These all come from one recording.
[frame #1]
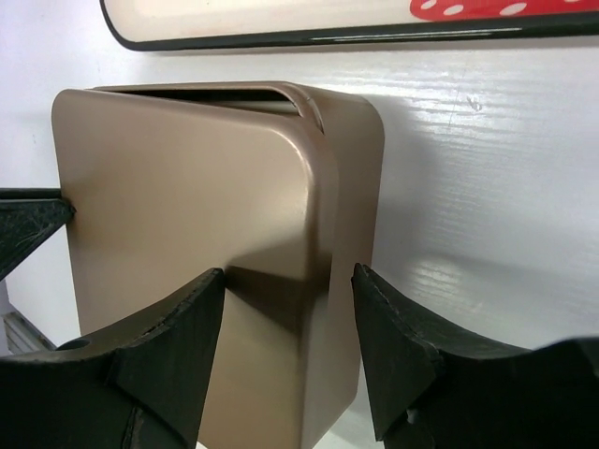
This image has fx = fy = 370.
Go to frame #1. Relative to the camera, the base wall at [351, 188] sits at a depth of 5.9 inches.
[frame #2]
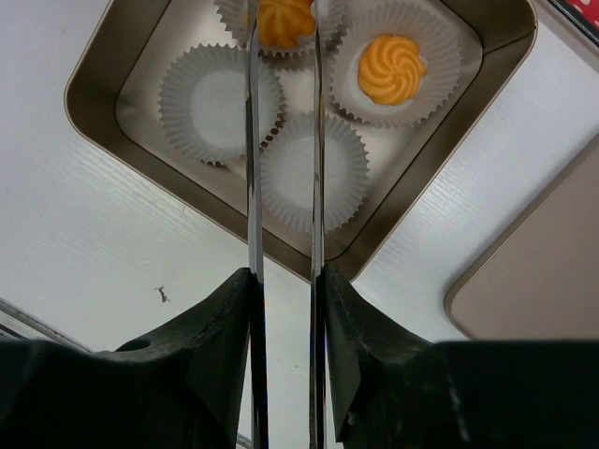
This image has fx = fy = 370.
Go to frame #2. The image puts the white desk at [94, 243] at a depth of 10.3 inches.
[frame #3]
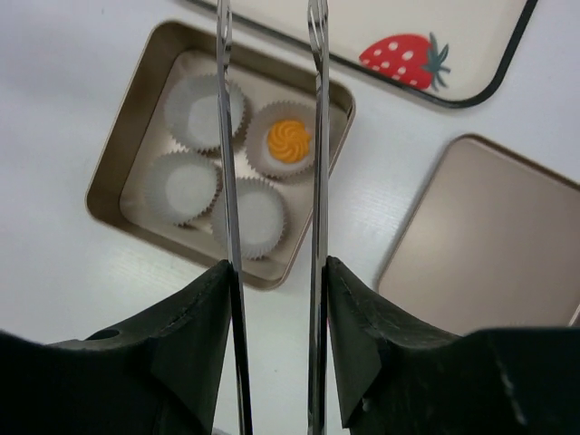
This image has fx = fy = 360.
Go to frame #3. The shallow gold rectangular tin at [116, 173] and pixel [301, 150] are 6.8 inches apart.
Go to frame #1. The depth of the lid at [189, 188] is 5.9 inches.
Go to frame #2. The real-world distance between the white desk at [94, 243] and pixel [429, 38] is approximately 10.2 inches.
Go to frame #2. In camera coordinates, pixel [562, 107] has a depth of 9.6 inches.
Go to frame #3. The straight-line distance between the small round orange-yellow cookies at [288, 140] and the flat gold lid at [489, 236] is 8.3 inches.
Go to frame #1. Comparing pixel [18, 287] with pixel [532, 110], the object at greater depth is pixel [18, 287].
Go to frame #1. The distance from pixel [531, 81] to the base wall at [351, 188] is 2.9 inches.
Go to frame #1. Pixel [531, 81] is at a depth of 5.2 inches.
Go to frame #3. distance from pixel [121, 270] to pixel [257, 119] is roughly 7.9 inches
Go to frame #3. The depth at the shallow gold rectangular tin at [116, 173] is 13.0 inches.
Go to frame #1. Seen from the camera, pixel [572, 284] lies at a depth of 5.4 inches.
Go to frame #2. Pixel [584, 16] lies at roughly 8.6 inches from the camera.
